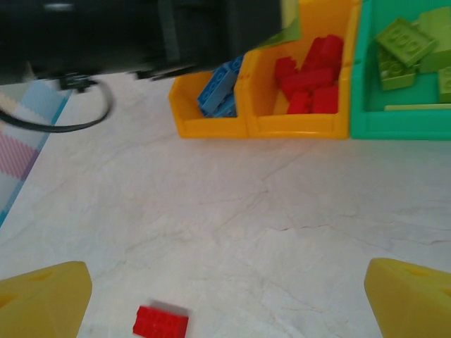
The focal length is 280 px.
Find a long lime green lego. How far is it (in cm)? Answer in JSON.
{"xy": [402, 39], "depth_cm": 30.6}
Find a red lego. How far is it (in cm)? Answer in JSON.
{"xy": [325, 96], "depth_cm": 32.6}
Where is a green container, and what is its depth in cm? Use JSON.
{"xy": [371, 122], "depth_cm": 27.8}
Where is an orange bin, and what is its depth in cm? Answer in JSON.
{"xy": [323, 17], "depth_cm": 35.7}
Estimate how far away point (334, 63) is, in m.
0.344
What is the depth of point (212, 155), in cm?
41.7
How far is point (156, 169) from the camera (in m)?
0.463
